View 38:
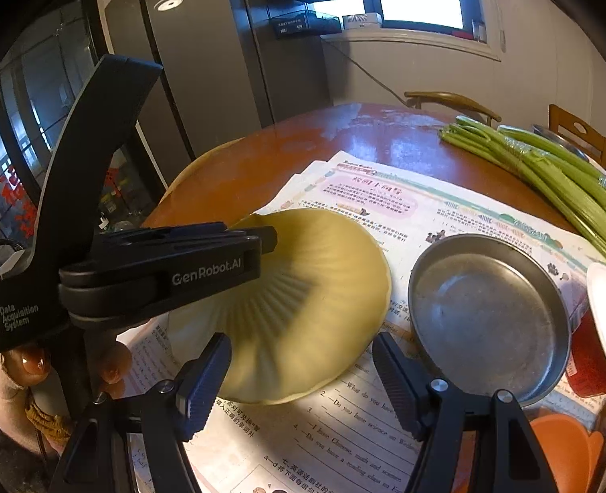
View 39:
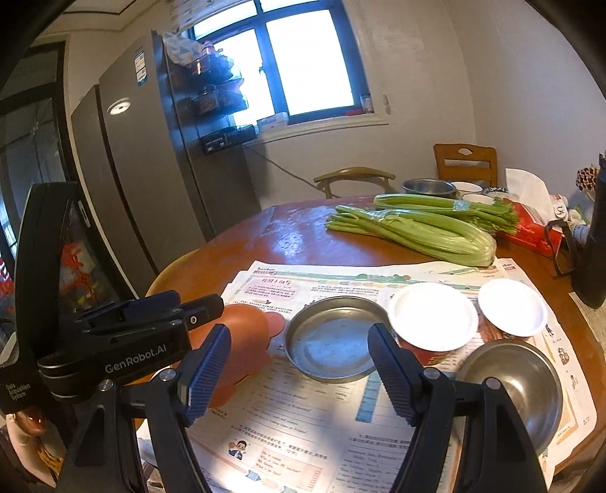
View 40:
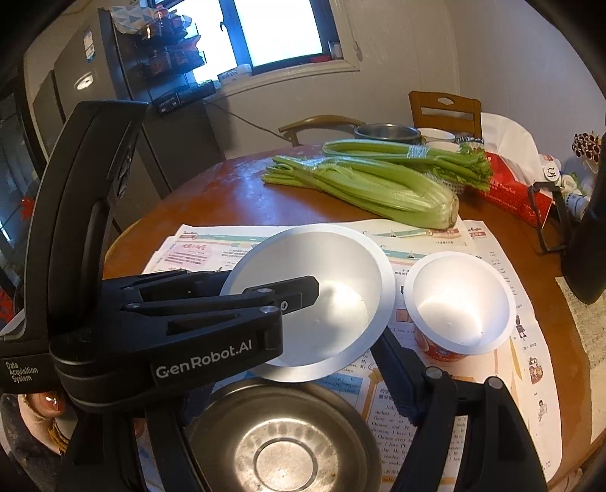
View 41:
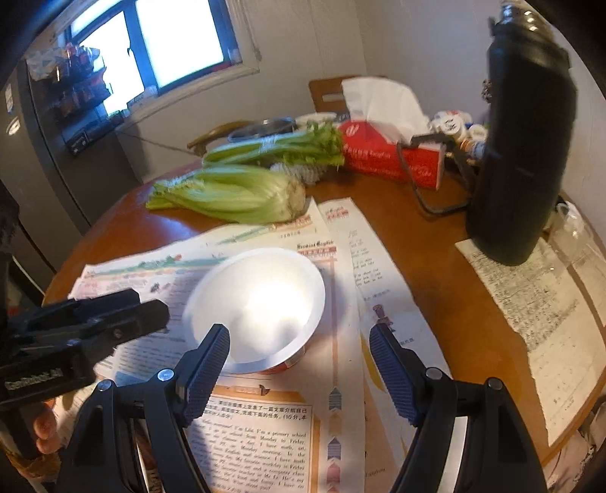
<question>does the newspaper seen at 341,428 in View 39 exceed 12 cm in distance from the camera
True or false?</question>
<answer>True.</answer>
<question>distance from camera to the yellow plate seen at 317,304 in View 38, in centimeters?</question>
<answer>15.0</answer>
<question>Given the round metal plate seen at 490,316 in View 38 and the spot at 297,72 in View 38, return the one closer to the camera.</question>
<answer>round metal plate seen at 490,316 in View 38</answer>
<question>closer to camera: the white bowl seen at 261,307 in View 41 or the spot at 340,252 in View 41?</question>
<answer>white bowl seen at 261,307 in View 41</answer>
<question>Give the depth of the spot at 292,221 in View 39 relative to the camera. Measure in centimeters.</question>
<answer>68.0</answer>
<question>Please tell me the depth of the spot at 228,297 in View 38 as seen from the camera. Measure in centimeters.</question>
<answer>16.3</answer>
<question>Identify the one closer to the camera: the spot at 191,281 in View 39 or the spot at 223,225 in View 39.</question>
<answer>spot at 191,281 in View 39</answer>
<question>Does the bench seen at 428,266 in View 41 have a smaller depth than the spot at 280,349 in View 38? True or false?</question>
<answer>False.</answer>
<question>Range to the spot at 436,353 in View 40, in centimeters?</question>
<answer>15.9</answer>
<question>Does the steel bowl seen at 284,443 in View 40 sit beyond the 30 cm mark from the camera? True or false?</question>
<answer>False.</answer>
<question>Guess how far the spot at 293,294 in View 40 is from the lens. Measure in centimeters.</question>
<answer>12.7</answer>
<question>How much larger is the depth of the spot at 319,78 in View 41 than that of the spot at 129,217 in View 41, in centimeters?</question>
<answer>52.5</answer>
